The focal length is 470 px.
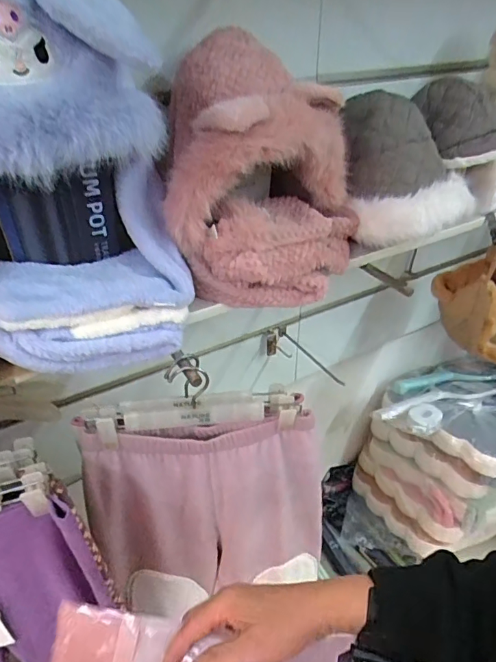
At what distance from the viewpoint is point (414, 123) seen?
76.1 cm

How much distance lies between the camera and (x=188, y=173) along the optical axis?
23.46 inches

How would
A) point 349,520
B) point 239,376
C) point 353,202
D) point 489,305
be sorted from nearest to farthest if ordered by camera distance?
point 353,202
point 489,305
point 239,376
point 349,520

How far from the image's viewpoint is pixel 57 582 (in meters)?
0.66

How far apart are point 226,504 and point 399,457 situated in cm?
90.1

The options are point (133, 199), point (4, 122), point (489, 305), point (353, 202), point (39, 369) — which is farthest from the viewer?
point (489, 305)

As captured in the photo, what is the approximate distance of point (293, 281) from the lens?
2.276 feet

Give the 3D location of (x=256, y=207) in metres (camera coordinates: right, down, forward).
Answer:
(0.013, -0.186, 0.710)

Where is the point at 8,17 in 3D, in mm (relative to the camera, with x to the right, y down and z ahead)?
(-209, -274, 409)

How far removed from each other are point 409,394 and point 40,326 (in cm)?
121.4

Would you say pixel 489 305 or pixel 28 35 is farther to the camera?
pixel 489 305

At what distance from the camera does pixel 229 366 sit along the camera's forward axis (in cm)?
110.6

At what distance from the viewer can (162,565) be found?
0.84 metres

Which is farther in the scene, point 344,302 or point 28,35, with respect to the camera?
point 344,302

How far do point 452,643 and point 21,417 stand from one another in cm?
69.3

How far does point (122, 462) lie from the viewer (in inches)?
27.62

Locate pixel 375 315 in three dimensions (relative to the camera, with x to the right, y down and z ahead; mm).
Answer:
(344, -42, 1270)

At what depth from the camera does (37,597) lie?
658 millimetres

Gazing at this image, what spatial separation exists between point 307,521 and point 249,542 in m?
0.11

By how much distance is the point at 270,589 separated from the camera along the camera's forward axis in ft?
1.49

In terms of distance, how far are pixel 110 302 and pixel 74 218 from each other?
0.13 m

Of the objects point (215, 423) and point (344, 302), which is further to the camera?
point (344, 302)

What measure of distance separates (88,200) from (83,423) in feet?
1.01
